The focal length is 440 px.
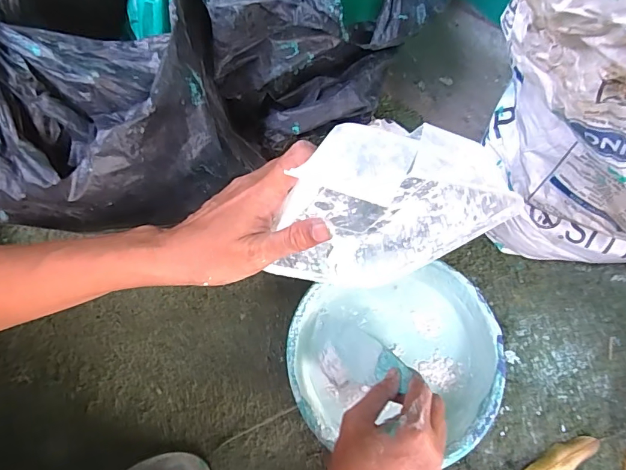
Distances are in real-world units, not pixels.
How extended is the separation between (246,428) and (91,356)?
0.615 ft

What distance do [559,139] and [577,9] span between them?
0.204 metres

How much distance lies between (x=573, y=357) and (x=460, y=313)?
0.472 ft

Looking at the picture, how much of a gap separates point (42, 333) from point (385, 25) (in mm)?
470

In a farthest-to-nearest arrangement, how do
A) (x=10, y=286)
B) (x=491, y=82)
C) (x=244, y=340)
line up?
(x=491, y=82) → (x=244, y=340) → (x=10, y=286)

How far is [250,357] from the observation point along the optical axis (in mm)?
476

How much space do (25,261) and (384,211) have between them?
0.245m

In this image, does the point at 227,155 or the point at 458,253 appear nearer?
the point at 227,155

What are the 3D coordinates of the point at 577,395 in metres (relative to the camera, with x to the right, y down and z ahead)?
(0.277, 0.169, 0.461)

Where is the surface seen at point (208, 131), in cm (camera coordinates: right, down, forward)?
(-8.1, -8.0, 33.9)

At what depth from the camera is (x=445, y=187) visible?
0.298 metres

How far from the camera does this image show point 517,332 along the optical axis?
475mm

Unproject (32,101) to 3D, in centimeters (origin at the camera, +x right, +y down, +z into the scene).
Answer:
(-18.7, -8.9, 29.2)

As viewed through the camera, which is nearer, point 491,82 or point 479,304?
point 479,304

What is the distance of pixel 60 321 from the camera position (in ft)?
1.591

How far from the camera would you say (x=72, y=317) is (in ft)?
1.589

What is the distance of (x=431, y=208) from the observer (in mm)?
314

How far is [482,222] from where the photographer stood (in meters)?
0.276

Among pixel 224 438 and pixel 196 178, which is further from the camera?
pixel 224 438

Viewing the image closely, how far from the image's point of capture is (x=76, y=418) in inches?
18.47

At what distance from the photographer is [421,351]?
44.4cm

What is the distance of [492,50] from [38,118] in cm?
52.6

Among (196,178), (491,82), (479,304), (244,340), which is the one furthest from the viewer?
(491,82)
